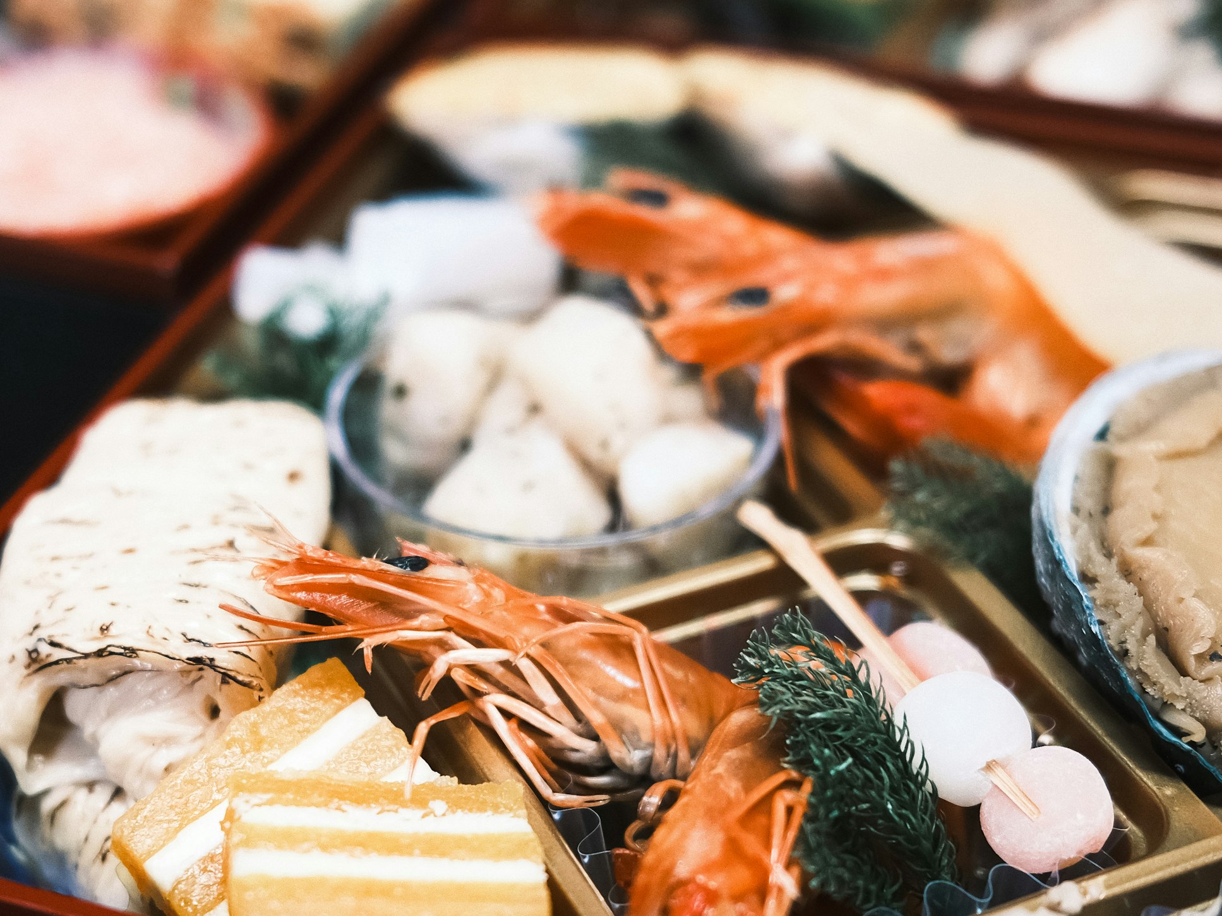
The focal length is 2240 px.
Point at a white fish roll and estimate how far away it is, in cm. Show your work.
Pixel: (144, 593)
Edge pixels: (28, 792), (256, 404)
Span in pixels = sqrt((256 - 28)**2 + (792 - 404)**2) = 450 px
Physical span ~ 5.5 cm
Depth = focal length * physical span / span in pixels = 2240 * 5.5 / 450 = 27.4 cm
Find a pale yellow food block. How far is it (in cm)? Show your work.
Pixel: (242, 754)
Edge pixels: (132, 875), (365, 700)
Span in pixels = sqrt((365 - 132)**2 + (875 - 700)**2) = 291 px
Physical span ~ 3.4 cm
Depth = focal length * physical span / span in pixels = 2240 * 3.4 / 291 = 26.2 cm
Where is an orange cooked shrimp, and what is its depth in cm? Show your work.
Pixel: (828, 300)
Edge pixels: (537, 213), (1100, 373)
Span in pixels = sqrt((1100 - 537)**2 + (373 - 213)**2) = 585 px
Physical span ~ 8.4 cm
Depth = focal length * physical span / span in pixels = 2240 * 8.4 / 585 = 32.2 cm
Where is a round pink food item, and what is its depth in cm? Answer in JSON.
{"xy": [65, 145], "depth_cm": 39.4}
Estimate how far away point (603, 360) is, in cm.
31.1
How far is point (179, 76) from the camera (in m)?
0.41
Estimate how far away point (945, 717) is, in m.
0.26
